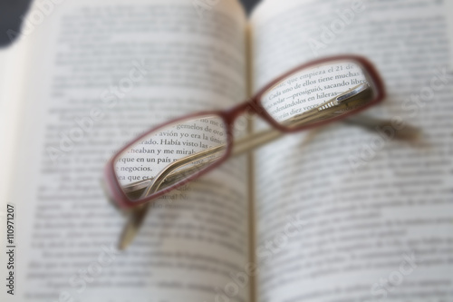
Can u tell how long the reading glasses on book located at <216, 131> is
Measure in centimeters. Roughly 12.9cm.
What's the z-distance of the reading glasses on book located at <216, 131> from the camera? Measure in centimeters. Roughly 32.4cm.
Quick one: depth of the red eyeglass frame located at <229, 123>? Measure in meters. Roughly 0.332m.
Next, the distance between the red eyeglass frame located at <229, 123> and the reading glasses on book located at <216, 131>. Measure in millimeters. Roughly 10mm.
